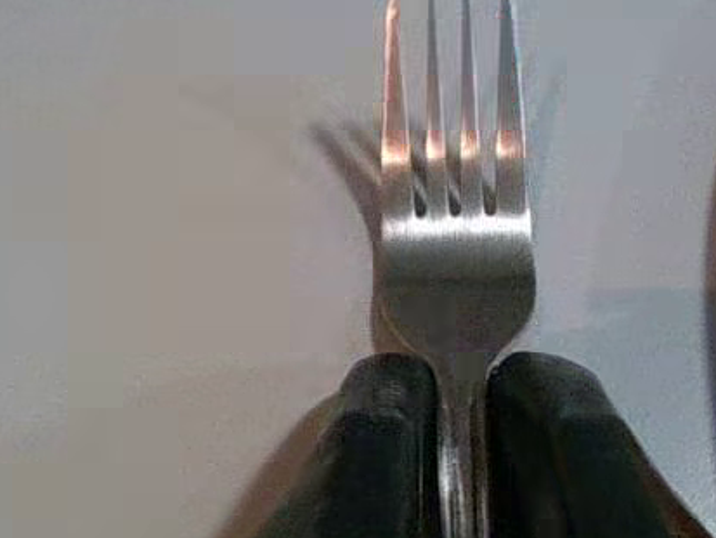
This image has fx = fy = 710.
distance from camera to the fork at (453, 240)	0.119 m.
3D distance between the fork at (453, 240) and the point at (619, 25)	0.061 m.
farther from camera (the point at (661, 386) vs the point at (70, 158))	The point at (70, 158).
the point at (347, 351) depth	0.108 m.
estimated depth of the point at (583, 290)	0.110 m.
more remote of the point at (567, 240) and the point at (619, 25)	The point at (619, 25).
depth to the point at (226, 382)	0.110 m.
